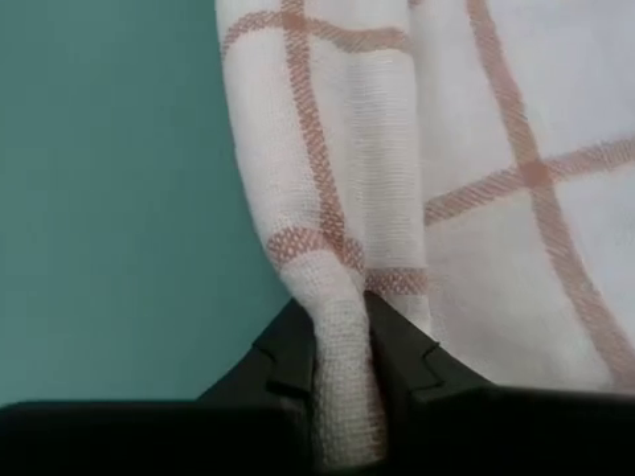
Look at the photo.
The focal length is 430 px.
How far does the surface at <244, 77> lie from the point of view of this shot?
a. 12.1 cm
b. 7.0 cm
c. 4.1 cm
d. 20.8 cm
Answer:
a. 12.1 cm
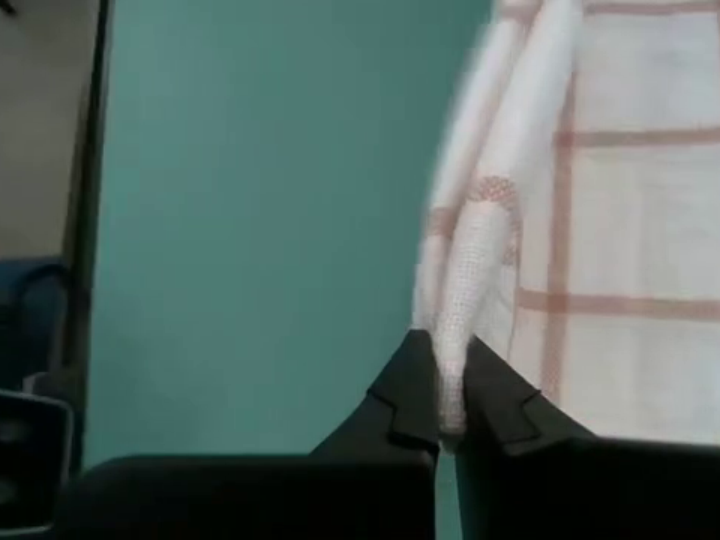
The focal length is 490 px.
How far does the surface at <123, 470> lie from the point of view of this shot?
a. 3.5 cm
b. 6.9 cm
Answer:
a. 3.5 cm
